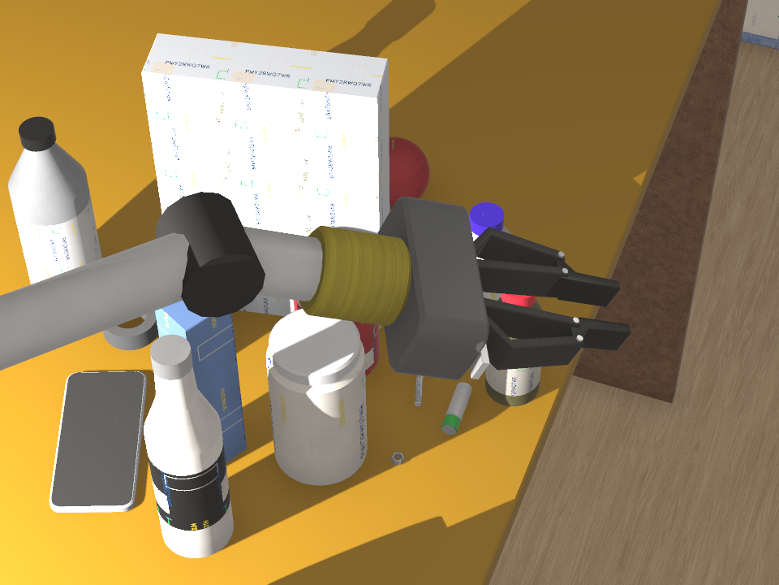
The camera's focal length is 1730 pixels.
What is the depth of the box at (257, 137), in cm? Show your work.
True span ≈ 20.3 cm
Edge pixels: (149, 125), (389, 152)
Apparent span = √((389 − 149)² + (152 − 125)²) = 242 px
Distance from the camera = focal length × true span ÷ apparent span = 1730 × 20.3 ÷ 242 = 145.1 cm
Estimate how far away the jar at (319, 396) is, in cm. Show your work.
True span ≈ 7.8 cm
Edge pixels: (269, 398), (365, 395)
Apparent span = √((365 − 269)² + (398 − 395)²) = 96 px
Distance from the camera = focal length × true span ÷ apparent span = 1730 × 7.8 ÷ 96 = 140.6 cm
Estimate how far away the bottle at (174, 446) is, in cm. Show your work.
True span ≈ 5.9 cm
Edge pixels: (147, 451), (222, 440)
Apparent span = √((222 − 147)² + (451 − 440)²) = 76 px
Distance from the camera = focal length × true span ÷ apparent span = 1730 × 5.9 ÷ 76 = 134.3 cm
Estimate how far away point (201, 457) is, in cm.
133.9
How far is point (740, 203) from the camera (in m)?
3.012
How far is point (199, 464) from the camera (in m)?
1.343
